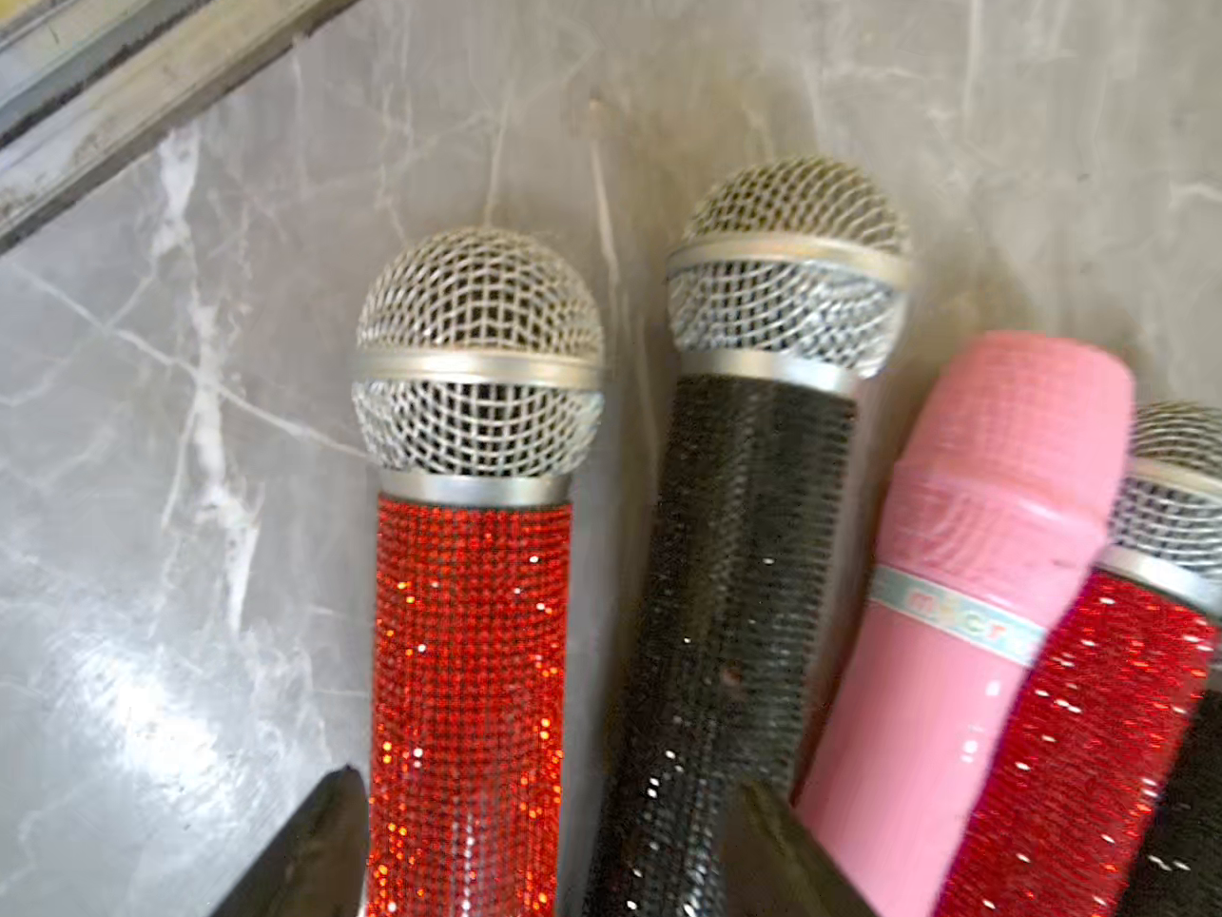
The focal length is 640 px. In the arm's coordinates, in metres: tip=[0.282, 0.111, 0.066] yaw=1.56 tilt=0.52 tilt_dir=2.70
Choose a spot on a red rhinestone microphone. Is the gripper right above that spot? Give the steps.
Red rhinestone microphone: at (481, 338)
Where the gripper would land: (502, 735)
Offset right in the image ≈ -0.006 m
Offset up in the image ≈ 0.068 m
Image right, in the arm's axes = (cos(yaw), sin(yaw)) = (cos(1.56), sin(1.56)) = (0.011, 1.000)
Image up, in the arm's axes = (-sin(yaw), cos(yaw)) = (-1.000, 0.011)
Move = offset right * image right + offset up * image up = -0.006 * (0.011, 1.000) + 0.068 * (-1.000, 0.011) = (-0.068, -0.005) m
New position = tip + move = (0.282, 0.111) + (-0.068, -0.005) = (0.214, 0.106) m
Length of the move = sqrt((-0.068)^2 + (-0.005)^2) = 0.068 m
Lined up (within 0.02 m)? 0.068 >= 0.02, so no
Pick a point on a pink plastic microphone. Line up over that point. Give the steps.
Pink plastic microphone: at (1007, 473)
Where the gripper would land: (502, 735)
Offset right in the image ≈ 0.116 m
Offset up in the image ≈ 0.044 m
Image right, in the arm's axes = (cos(yaw), sin(yaw)) = (cos(1.56), sin(1.56)) = (0.011, 1.000)
Image up, in the arm's axes = (-sin(yaw), cos(yaw)) = (-1.000, 0.011)
Move = offset right * image right + offset up * image up = 0.116 * (0.011, 1.000) + 0.044 * (-1.000, 0.011) = (-0.043, 0.116) m
New position = tip + move = (0.282, 0.111) + (-0.043, 0.116) = (0.239, 0.227) m
Length of the move = sqrt((-0.043)^2 + 0.116^2) = 0.124 m
Lined up already (within 0.02 m)? 0.124 >= 0.02, so no
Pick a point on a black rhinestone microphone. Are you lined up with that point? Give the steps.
Black rhinestone microphone: at (785, 266)
Where the gripper would land: (502, 735)
Offset right in the image ≈ 0.054 m
Offset up in the image ≈ 0.084 m
Image right, in the arm's axes = (cos(yaw), sin(yaw)) = (cos(1.56), sin(1.56)) = (0.011, 1.000)
Image up, in the arm's axes = (-sin(yaw), cos(yaw)) = (-1.000, 0.011)
Move = offset right * image right + offset up * image up = 0.054 * (0.011, 1.000) + 0.084 * (-1.000, 0.011) = (-0.083, 0.055) m
New position = tip + move = (0.282, 0.111) + (-0.083, 0.055) = (0.199, 0.166) m
Length of the move = sqrt((-0.083)^2 + 0.055^2) = 0.100 m
Lined up (within 0.02 m)? 0.100 >= 0.02, so no
